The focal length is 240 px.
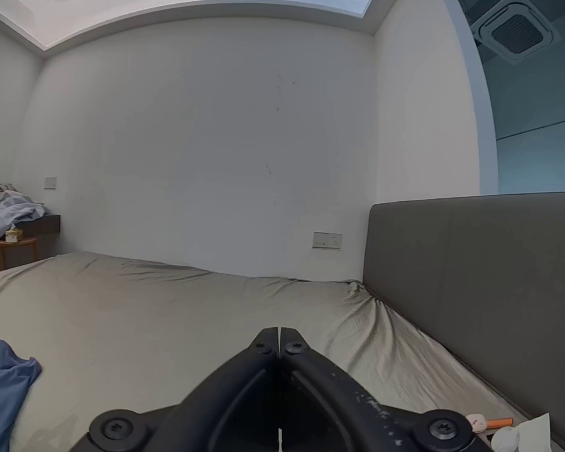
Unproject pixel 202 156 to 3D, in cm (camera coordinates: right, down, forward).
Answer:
(-48.7, -42.4, 135.1)

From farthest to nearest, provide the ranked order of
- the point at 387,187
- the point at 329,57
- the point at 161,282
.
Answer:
the point at 329,57, the point at 387,187, the point at 161,282

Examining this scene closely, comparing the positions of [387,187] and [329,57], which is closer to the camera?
[387,187]

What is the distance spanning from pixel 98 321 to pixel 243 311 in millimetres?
536

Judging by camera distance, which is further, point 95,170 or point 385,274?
point 95,170

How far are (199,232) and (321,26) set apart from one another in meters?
1.726

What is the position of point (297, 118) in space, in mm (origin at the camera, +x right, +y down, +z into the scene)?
(95, -666, 1369)

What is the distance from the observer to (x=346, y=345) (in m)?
0.661

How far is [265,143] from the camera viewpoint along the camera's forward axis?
1367 mm

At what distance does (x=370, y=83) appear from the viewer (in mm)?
1378

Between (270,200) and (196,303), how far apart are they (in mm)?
736

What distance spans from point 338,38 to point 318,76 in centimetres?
42.0

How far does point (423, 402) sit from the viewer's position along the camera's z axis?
37.1 centimetres

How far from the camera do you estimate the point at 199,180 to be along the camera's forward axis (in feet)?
4.450

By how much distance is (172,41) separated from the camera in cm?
128.6

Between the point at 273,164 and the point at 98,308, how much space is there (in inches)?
45.65

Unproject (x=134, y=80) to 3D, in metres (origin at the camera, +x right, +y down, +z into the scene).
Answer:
(-1.081, -1.063, 1.288)

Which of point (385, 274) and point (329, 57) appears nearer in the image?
point (385, 274)

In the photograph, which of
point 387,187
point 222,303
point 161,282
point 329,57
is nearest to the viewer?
point 222,303

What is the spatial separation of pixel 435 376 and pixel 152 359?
743 mm

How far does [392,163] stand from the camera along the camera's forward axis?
47.53 inches

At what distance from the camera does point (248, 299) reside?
1.002 m

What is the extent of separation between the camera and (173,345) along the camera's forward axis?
0.562 meters
